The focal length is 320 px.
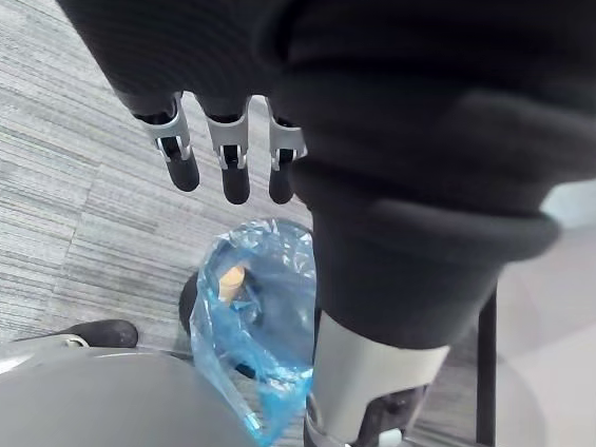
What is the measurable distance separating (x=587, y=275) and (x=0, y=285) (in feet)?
3.960

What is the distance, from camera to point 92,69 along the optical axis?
1.922ft

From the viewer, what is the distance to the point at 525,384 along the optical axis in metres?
0.834

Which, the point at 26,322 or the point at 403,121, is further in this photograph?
the point at 26,322

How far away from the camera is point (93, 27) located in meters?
0.066

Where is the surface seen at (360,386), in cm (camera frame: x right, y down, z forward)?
(1.7, 4.4, 8.5)

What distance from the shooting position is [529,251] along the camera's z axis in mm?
62

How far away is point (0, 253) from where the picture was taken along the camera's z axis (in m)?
0.470

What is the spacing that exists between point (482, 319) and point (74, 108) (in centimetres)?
114.0

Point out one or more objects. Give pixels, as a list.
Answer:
- bin (256, 315)

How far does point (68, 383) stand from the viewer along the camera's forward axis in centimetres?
15.1

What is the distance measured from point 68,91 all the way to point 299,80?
2.189 ft

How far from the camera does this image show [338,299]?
0.246 feet

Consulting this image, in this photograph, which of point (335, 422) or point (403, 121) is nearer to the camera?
point (403, 121)

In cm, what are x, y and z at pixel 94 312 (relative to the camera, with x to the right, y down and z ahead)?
(-32.8, 14.4, 50.9)

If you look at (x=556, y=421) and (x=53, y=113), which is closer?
(x=53, y=113)

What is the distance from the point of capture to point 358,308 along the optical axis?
0.238 ft

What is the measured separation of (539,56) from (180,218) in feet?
2.018
